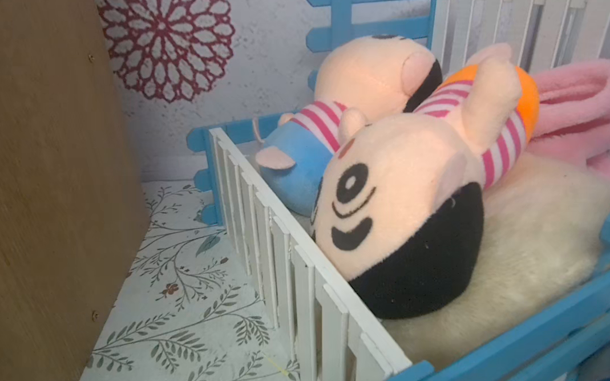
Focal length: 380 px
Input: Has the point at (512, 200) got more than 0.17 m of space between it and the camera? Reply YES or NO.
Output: YES.
